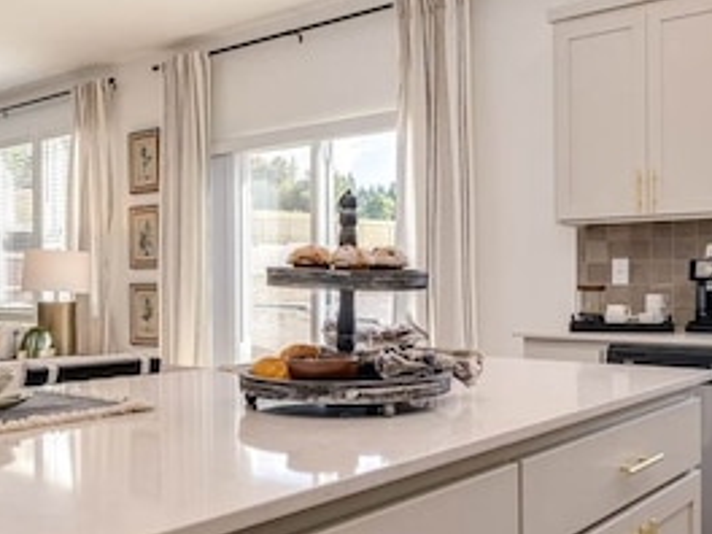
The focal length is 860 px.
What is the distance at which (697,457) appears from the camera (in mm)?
1975

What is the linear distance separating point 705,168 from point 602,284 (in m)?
0.73

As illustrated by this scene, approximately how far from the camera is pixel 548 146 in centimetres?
404

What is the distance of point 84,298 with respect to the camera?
6341mm

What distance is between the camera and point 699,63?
10.9 feet

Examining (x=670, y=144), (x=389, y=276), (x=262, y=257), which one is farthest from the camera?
(x=262, y=257)

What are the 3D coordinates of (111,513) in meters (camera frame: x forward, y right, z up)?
(0.81, -0.23, -0.24)

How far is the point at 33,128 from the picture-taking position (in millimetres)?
6852

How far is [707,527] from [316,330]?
239 cm

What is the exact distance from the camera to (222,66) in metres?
5.47

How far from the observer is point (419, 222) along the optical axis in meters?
4.29

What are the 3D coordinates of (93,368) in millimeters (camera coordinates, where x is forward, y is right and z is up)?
(3364, -1038, -401)

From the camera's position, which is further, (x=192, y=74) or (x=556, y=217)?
(x=192, y=74)

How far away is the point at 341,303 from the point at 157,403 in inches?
15.3

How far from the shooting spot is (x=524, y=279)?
162 inches

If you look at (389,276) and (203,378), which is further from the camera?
(203,378)

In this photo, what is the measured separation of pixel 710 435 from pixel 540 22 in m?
2.06

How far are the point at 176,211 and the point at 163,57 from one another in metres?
1.12

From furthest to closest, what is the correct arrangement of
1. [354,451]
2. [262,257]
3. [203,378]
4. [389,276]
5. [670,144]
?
[262,257]
[670,144]
[203,378]
[389,276]
[354,451]

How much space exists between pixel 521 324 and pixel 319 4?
216 cm

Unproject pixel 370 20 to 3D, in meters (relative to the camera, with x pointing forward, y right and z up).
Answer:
(4.71, 0.08, 1.33)

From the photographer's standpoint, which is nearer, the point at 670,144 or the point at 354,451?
the point at 354,451

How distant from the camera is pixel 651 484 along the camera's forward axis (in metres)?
1.72
